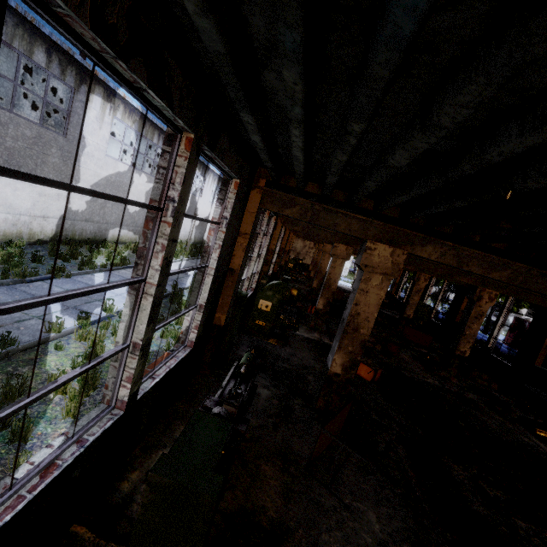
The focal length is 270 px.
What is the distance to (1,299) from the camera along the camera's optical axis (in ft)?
22.6

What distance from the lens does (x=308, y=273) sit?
97.3 feet

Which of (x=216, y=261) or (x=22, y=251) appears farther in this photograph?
(x=22, y=251)

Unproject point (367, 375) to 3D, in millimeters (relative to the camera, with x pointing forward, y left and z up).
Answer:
(8602, -2943, -3212)

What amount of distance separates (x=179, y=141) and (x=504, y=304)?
17160 millimetres

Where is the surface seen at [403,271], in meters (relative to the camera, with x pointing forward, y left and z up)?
(28.22, -13.45, 0.22)

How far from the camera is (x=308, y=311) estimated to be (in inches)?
585

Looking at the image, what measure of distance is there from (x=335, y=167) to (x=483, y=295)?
11015 millimetres

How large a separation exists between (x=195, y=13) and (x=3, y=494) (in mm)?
3491

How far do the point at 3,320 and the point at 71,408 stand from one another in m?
3.59

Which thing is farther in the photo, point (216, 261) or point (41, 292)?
point (41, 292)

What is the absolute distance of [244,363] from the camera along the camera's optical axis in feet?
13.7

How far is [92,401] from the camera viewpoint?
4625mm

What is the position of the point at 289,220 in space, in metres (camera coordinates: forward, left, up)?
(11.59, -0.67, 2.26)

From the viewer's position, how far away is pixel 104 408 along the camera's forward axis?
10.3ft

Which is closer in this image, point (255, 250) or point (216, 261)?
point (216, 261)

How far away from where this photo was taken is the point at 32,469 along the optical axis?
88.3 inches

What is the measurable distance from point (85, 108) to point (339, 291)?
19.2 m

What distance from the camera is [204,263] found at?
492 cm

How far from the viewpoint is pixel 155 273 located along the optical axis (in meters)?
2.95

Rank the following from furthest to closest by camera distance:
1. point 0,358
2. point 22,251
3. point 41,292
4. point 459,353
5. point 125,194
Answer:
point 125,194, point 459,353, point 22,251, point 41,292, point 0,358

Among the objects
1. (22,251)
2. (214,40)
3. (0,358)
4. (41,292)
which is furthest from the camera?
(22,251)

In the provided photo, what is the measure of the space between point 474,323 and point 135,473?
1263cm
